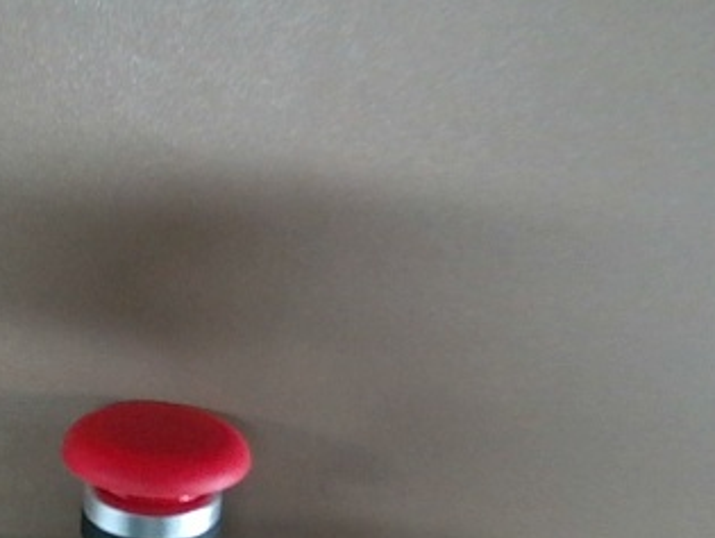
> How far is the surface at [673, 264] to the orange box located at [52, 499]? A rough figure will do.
not visible
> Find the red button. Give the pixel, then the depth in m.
[155, 496], 0.16 m
